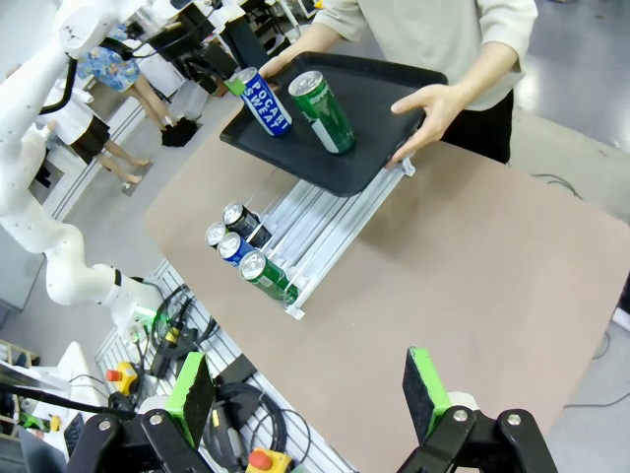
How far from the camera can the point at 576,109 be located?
1.512 metres

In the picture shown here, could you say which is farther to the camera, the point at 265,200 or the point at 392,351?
the point at 265,200

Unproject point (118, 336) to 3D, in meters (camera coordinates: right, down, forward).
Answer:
(-0.695, 0.315, 1.102)

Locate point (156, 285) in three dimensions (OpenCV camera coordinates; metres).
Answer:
(-0.527, 0.126, 1.095)

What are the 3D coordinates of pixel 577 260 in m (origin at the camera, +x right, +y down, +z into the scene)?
(0.430, 0.023, 0.482)

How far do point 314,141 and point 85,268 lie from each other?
2.296ft

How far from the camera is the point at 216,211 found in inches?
36.11

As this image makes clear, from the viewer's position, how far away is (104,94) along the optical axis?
11.222 feet

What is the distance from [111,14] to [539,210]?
75.7 cm

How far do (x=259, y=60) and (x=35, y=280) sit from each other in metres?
3.853

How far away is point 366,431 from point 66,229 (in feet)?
2.908

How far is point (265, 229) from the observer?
74.9cm

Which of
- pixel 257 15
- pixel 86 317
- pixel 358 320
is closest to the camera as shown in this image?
pixel 358 320

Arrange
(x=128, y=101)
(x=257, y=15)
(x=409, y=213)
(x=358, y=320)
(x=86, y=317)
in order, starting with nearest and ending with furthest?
1. (x=358, y=320)
2. (x=409, y=213)
3. (x=86, y=317)
4. (x=257, y=15)
5. (x=128, y=101)

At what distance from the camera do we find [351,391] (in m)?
0.556

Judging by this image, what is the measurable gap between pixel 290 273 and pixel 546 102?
184.3cm

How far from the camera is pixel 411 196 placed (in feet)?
2.221

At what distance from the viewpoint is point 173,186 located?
3.534 ft

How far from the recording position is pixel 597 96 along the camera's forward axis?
1479 millimetres

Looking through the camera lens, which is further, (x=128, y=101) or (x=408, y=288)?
(x=128, y=101)

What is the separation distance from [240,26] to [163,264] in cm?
198.1

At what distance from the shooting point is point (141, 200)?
9.726ft

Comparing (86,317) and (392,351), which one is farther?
(86,317)
